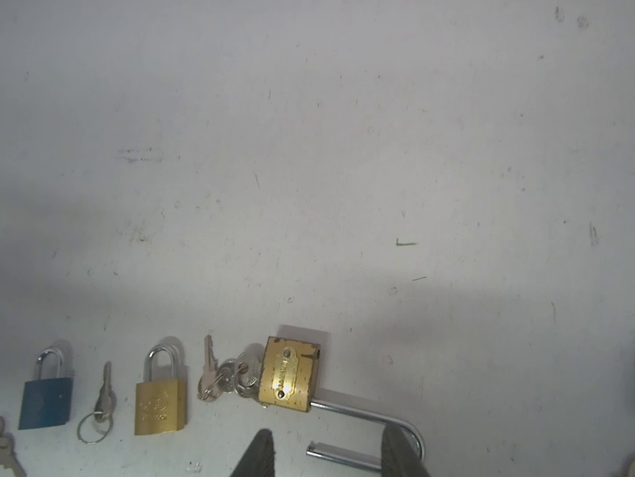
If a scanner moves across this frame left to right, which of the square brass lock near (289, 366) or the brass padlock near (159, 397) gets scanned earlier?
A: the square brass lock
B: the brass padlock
B
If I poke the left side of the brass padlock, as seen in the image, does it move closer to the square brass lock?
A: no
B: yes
B
